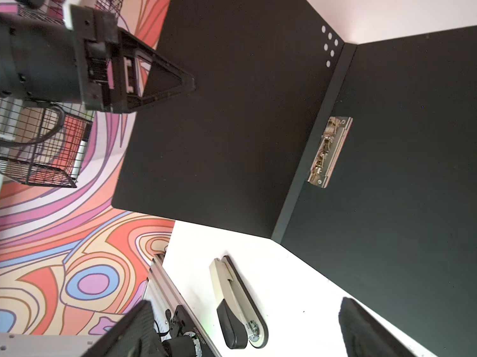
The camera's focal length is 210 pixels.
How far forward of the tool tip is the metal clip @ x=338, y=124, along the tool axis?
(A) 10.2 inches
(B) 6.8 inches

A

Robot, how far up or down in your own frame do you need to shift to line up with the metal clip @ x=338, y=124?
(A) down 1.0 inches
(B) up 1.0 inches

B

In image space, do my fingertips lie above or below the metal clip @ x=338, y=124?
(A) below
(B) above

A

